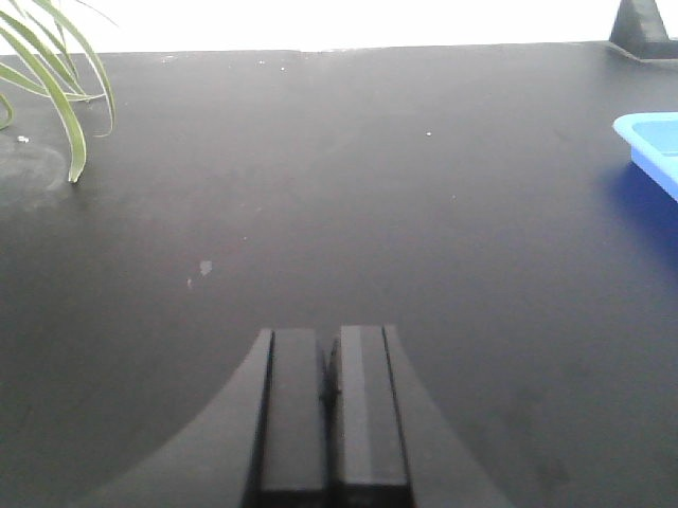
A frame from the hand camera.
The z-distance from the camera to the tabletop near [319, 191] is 17 inches.
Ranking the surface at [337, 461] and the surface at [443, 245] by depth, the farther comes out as the surface at [443, 245].
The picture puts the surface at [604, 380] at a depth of 11 inches.
